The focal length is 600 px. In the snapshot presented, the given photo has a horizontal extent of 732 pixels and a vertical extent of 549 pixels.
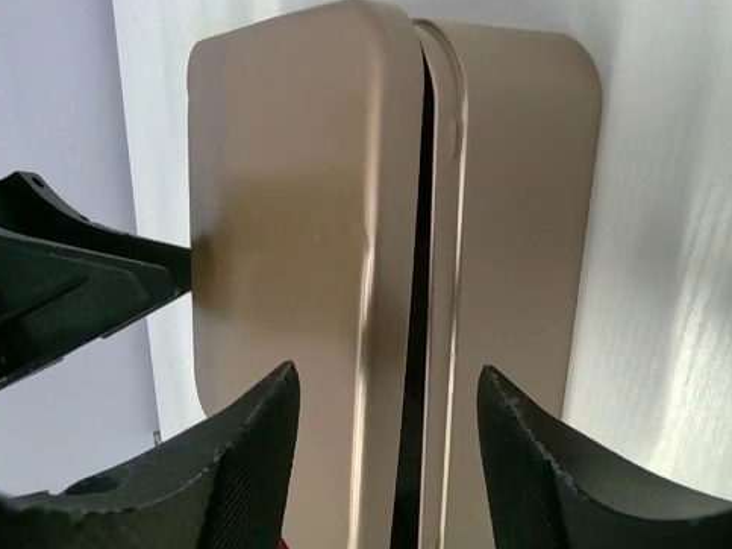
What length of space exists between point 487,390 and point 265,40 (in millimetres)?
133

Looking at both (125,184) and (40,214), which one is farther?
(125,184)

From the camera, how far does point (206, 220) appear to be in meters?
0.269

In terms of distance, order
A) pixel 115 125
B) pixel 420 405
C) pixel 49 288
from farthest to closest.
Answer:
pixel 115 125, pixel 49 288, pixel 420 405

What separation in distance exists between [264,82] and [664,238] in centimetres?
13.2

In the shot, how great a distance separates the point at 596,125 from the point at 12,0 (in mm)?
633

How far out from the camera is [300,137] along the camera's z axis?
17.7 cm

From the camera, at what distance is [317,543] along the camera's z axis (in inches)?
7.26

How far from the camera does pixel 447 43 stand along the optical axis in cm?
14.2

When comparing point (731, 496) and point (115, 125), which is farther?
point (115, 125)

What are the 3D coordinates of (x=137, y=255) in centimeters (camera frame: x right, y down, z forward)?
(-12.3, -1.0, 32.7)

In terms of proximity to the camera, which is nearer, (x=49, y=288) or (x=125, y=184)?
(x=49, y=288)

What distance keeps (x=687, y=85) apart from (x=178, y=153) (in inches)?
17.70

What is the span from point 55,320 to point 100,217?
0.497m

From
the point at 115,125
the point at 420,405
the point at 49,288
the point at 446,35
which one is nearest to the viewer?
the point at 446,35

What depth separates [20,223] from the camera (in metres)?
0.324

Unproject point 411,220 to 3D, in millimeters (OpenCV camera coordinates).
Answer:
(11, -13, 147)

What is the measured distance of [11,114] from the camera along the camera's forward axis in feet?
2.067

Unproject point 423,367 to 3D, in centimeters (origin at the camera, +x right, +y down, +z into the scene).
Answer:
(1.6, 2.5, 15.9)

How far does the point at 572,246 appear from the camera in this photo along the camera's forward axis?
0.177 m

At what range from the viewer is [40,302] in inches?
9.69

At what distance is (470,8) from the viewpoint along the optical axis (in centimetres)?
20.7

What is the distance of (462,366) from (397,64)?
80 millimetres
